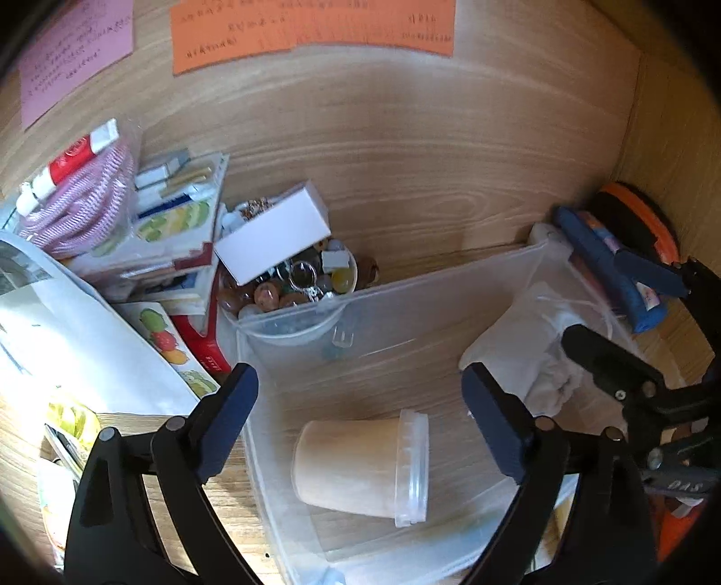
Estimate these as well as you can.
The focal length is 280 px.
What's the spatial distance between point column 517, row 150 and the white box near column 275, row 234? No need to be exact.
25 centimetres.
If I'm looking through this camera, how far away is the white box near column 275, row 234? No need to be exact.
16 centimetres.
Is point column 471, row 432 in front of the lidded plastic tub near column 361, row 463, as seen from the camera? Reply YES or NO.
NO.
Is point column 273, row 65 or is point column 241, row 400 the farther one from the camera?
Point column 273, row 65.
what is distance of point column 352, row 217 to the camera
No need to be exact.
25 centimetres.
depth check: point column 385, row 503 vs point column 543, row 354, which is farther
Point column 543, row 354.
